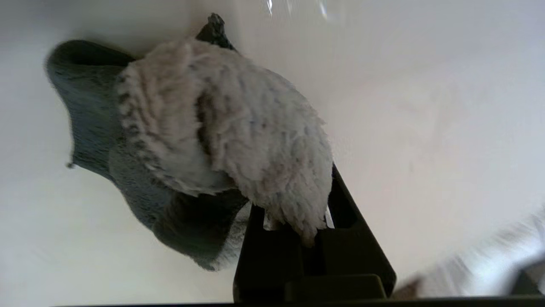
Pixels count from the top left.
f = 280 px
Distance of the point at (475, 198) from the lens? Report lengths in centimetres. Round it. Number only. 26
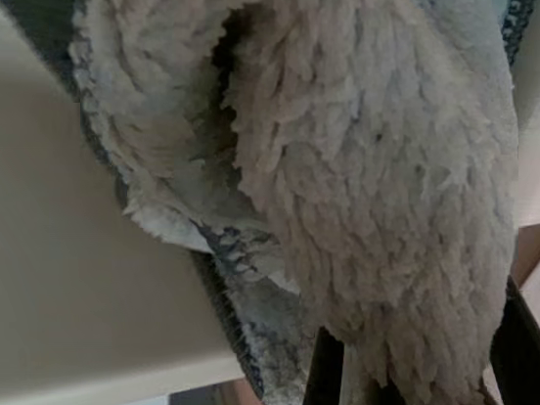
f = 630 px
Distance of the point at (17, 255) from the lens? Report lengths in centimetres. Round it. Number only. 18
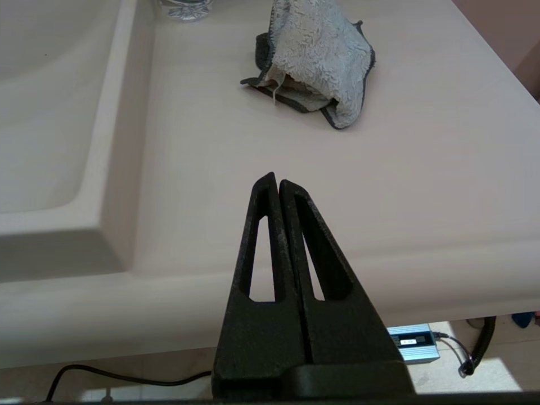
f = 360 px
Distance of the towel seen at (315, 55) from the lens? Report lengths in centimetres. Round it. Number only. 29
